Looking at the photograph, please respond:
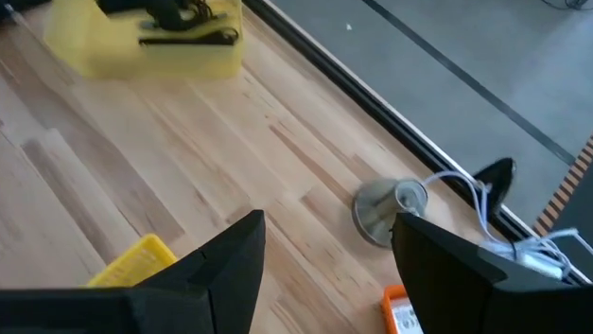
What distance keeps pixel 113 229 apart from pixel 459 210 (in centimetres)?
47.1

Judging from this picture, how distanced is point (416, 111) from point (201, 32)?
1429 millimetres

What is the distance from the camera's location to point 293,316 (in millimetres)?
361

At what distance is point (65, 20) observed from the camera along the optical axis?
436 millimetres

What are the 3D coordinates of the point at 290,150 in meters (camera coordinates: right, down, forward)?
(-0.008, -0.024, 0.457)

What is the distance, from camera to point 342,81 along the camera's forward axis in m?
0.516

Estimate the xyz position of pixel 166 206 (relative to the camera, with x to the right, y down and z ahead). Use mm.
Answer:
(-167, 51, 399)

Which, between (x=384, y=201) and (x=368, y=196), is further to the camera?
(x=368, y=196)

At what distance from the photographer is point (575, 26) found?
2.141 meters

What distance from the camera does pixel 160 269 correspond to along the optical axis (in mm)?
367

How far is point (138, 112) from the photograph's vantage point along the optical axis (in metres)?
0.453

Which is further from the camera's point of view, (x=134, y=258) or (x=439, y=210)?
(x=439, y=210)

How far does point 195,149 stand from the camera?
43.8cm

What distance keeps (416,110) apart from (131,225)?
1.585 m

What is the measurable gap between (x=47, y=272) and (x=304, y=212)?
1.006ft

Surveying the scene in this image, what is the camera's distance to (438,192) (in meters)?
0.455

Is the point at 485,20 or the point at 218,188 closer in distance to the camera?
the point at 218,188
